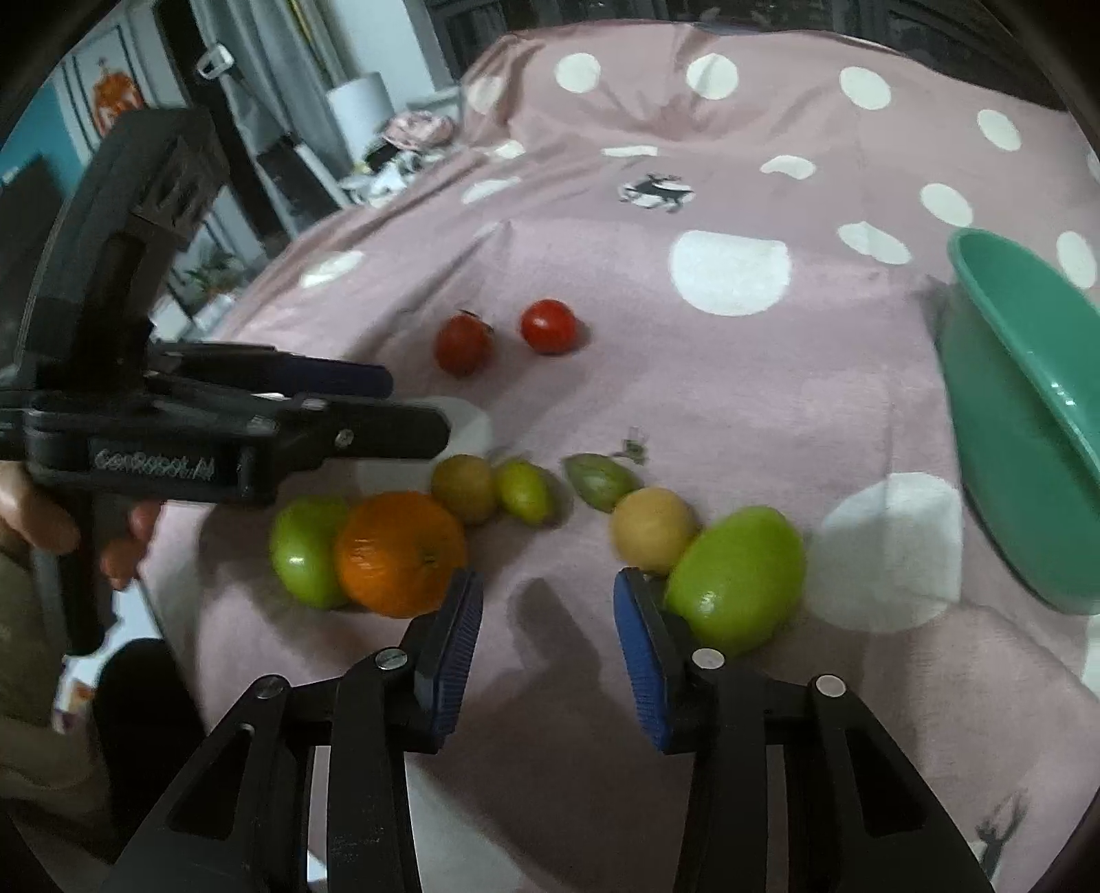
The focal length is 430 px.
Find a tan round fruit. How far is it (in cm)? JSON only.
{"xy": [464, 488], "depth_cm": 15.2}
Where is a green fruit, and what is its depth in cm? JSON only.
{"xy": [735, 587], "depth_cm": 9.8}
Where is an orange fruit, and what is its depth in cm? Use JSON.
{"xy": [399, 544], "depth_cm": 12.2}
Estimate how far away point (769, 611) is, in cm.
9.5
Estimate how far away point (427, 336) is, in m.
0.225
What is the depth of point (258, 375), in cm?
14.5
